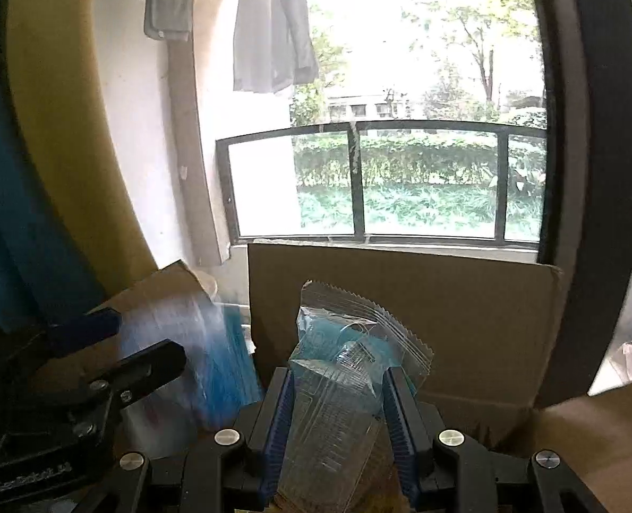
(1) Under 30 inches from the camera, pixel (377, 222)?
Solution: no
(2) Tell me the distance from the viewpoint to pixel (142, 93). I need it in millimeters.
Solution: roughly 1266 millimeters
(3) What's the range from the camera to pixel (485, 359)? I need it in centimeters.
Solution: roughly 21.4 centimeters
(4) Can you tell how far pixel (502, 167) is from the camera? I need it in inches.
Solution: roughly 55.3 inches
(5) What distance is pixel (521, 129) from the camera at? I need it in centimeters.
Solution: roughly 130.7 centimeters
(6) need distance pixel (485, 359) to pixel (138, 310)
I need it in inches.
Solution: roughly 10.9 inches
